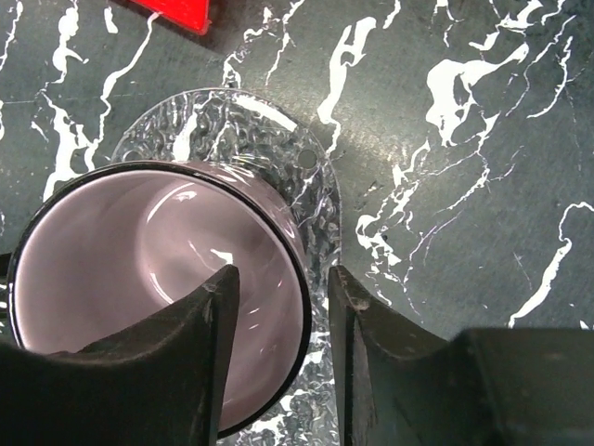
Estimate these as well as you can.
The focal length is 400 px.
[request] What is the distance between the camera and the surface at column 216, row 160 in cm? Number only.
[reply] 19.7
[request] Distance of the surface at column 150, row 362 relative to the surface at column 216, row 160 in cm? Number only.
[reply] 14.7
[request] Give me the depth of the surface at column 150, row 362. Give it in cm. Number only.
[reply] 6.1
[request] How far into the scene is the surface at column 344, row 295, counting from the camera in cm? Number only.
[reply] 10.8
[request] Which is nearer to us in this shot, the surface at column 173, row 320 or the surface at column 537, row 294?
[reply] surface at column 173, row 320
